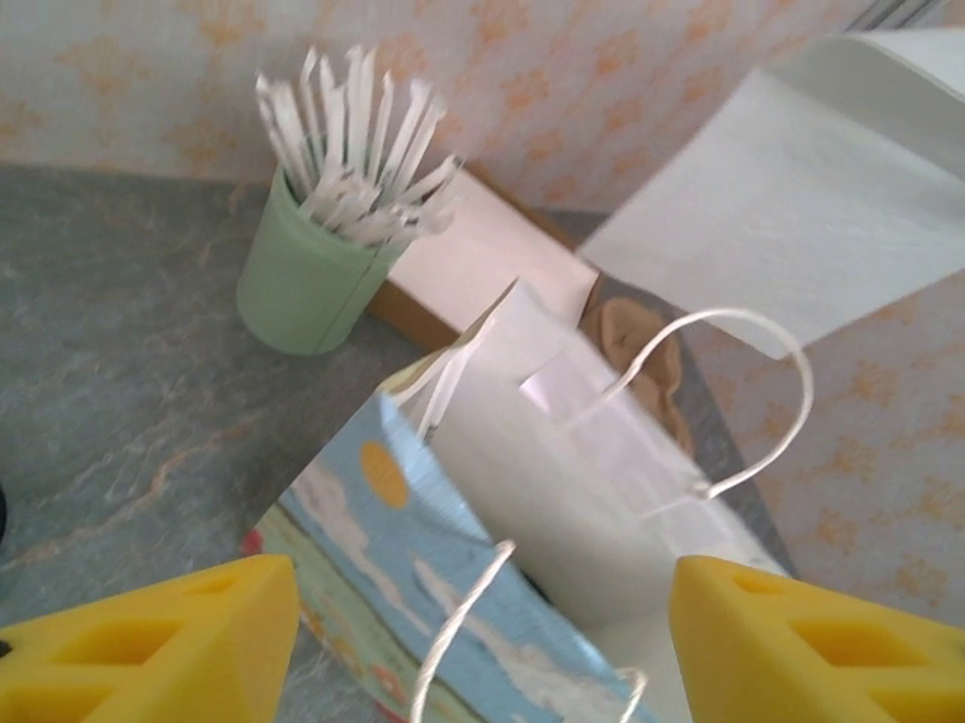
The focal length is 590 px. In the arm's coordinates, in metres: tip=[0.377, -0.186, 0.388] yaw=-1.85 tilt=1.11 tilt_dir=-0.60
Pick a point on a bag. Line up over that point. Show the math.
Bag: pixel (386, 541)
Where the gripper would land: (177, 694)
Gap right in the image ≈ 0.049 m
Gap up in the image ≈ 0.054 m
Image right, in the arm's axes = (cos(yaw), sin(yaw)) = (cos(-1.85), sin(-1.85)) = (-0.276, -0.961)
Image up, in the arm's axes = (-sin(yaw), cos(yaw)) = (0.961, -0.276)
Move = gap right * image right + gap up * image up = 0.049 * (-0.276, -0.961) + 0.054 * (0.961, -0.276) = (0.038, -0.062) m
New position = tip + move = (0.377, -0.186) + (0.038, -0.062) = (0.415, -0.248) m
Length of the move = sqrt(0.038^2 + (-0.062)^2) = 0.073 m
Lined up to begin with (within 0.02 m)? 0.073 >= 0.02, so no
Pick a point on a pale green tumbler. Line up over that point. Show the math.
Pale green tumbler: pixel (309, 282)
Where the gripper would land: (177, 694)
Gap right in the image ≈ 0.014 m
Gap up in the image ≈ 0.260 m
Image right, in the arm's axes = (cos(yaw), sin(yaw)) = (cos(-1.85), sin(-1.85)) = (-0.276, -0.961)
Image up, in the arm's axes = (-sin(yaw), cos(yaw)) = (0.961, -0.276)
Move = gap right * image right + gap up * image up = 0.014 * (-0.276, -0.961) + 0.260 * (0.961, -0.276) = (0.246, -0.085) m
New position = tip + move = (0.377, -0.186) + (0.246, -0.085) = (0.623, -0.271) m
Length of the move = sqrt(0.246^2 + (-0.085)^2) = 0.260 m
Lined up to begin with (within 0.02 m)? 0.260 >= 0.02, so no
